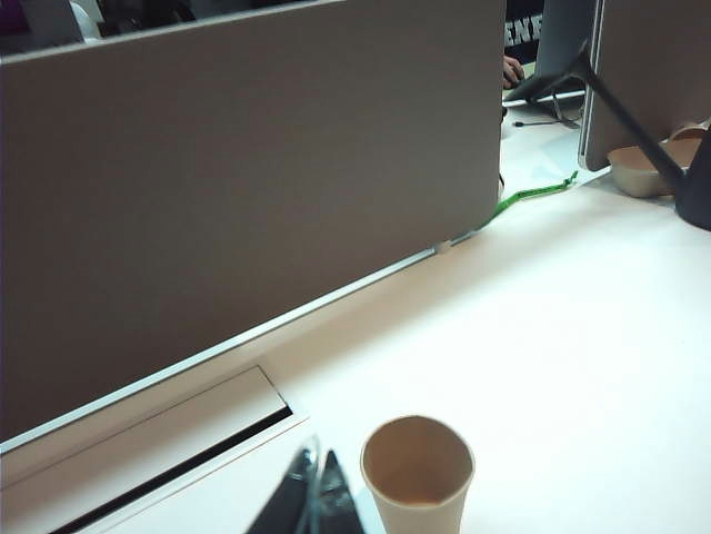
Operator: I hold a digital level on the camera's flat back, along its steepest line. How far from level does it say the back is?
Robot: 58°
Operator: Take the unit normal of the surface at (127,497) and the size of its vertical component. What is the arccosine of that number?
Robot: 0°
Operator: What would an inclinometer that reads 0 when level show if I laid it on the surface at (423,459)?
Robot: 80°
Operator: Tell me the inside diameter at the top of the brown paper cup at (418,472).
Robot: 7 cm
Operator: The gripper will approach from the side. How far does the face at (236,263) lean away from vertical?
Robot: 3°
